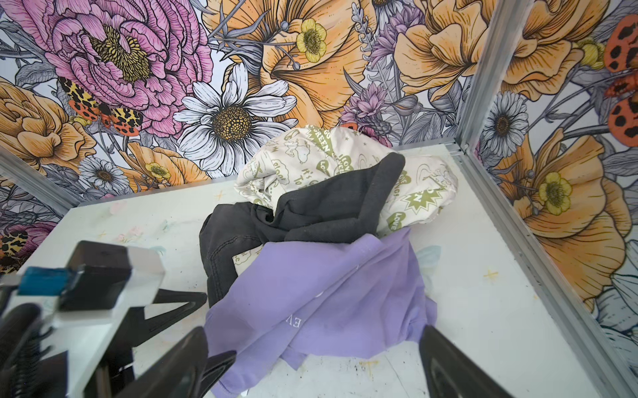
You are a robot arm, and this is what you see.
distance from fingertips to the black garment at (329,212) (centimetres): 25
fingertips → the cloth at (320,299) (centimetres): 16
